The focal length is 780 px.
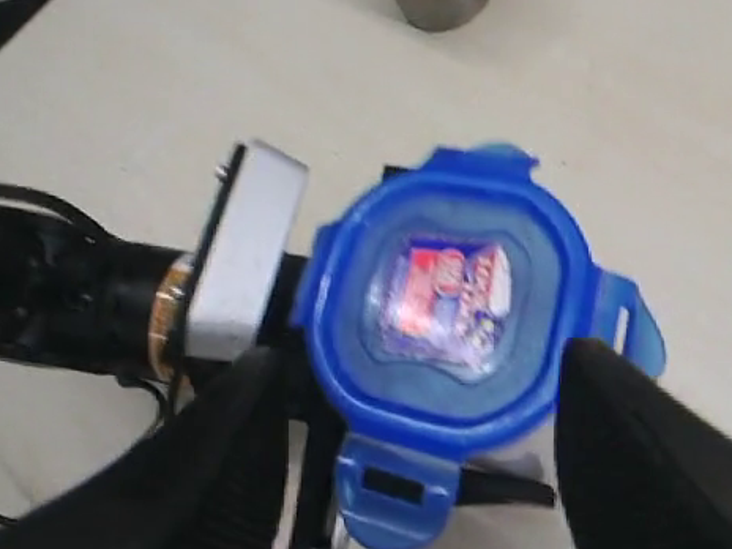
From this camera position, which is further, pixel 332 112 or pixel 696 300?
pixel 332 112

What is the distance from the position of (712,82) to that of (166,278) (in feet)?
1.034

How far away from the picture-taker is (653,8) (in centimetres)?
44.7

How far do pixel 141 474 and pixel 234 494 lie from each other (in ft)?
0.045

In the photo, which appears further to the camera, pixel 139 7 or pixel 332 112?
pixel 139 7

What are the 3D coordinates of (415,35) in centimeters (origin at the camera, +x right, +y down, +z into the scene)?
(3.2, -15.6, 49.9)

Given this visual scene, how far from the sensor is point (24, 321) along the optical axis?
0.272 meters

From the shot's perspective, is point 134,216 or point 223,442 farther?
point 134,216

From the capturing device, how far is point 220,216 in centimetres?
25.3

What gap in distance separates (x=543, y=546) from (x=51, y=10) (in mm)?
550

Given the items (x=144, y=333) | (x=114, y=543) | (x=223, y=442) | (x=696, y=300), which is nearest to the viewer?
(x=114, y=543)

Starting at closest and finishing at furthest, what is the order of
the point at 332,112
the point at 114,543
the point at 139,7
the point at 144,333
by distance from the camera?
the point at 114,543, the point at 144,333, the point at 332,112, the point at 139,7

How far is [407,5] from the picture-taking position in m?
0.480

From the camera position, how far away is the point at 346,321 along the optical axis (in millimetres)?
204

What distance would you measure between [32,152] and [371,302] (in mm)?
454

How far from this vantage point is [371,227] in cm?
21.0

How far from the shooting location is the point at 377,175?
0.467 m

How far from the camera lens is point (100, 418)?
0.464m

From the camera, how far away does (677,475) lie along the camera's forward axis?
0.253 ft

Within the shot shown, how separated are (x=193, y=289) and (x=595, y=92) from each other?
0.286m

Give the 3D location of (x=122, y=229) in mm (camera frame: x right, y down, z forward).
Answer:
(-160, -30, 517)

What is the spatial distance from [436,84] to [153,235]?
0.205 meters

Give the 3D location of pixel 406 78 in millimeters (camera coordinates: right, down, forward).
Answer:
(26, -125, 488)
